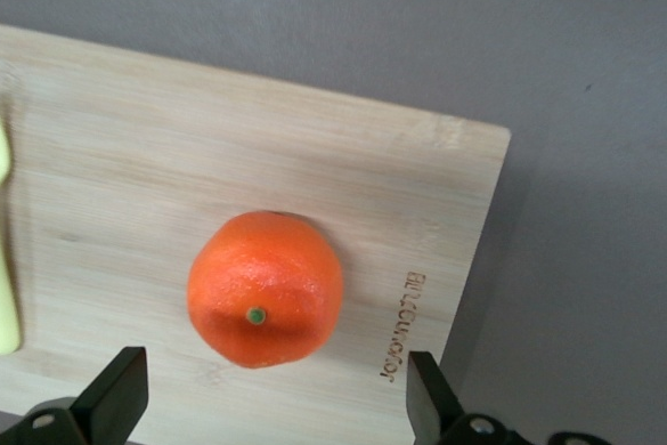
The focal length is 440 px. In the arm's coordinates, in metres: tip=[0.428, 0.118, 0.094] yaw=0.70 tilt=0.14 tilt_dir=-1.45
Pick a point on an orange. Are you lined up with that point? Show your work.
Orange: at (265, 277)
Spot straight below the gripper: (287, 333)
Offset right in the picture ≈ -0.009 m
Offset up in the picture ≈ 0.026 m
Picture right, in the arm's axes = (cos(yaw), sin(yaw)) = (cos(0.70), sin(0.70)) = (0.765, 0.644)
Picture up, in the arm's axes = (-sin(yaw), cos(yaw)) = (-0.644, 0.765)
Move = offset right × picture right + offset up × picture up = -0.009 × (0.765, 0.644) + 0.026 × (-0.644, 0.765) = (-0.024, 0.014) m
Target = tip + move = (0.428, 0.118) + (-0.024, 0.014) = (0.404, 0.132) m
Length of the move = √((-0.024)² + 0.014²) = 0.028 m
Lined up (within 0.02 m)? 0.028 ≥ 0.02, so no
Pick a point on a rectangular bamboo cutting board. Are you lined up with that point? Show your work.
Rectangular bamboo cutting board: at (140, 151)
Spot straight below the gripper: (287, 333)
Offset right in the picture ≈ -0.083 m
Offset up in the picture ≈ 0.078 m
Picture right, in the arm's axes = (cos(yaw), sin(yaw)) = (cos(0.70), sin(0.70)) = (0.765, 0.644)
Picture up, in the arm's axes = (-sin(yaw), cos(yaw)) = (-0.644, 0.765)
Move = offset right × picture right + offset up × picture up = -0.083 × (0.765, 0.644) + 0.078 × (-0.644, 0.765) = (-0.114, 0.006) m
Target = tip + move = (0.428, 0.118) + (-0.114, 0.006) = (0.314, 0.124) m
Length of the move = √((-0.114)² + 0.006²) = 0.114 m
Lined up (within 0.02 m)? 0.114 ≥ 0.02, so no
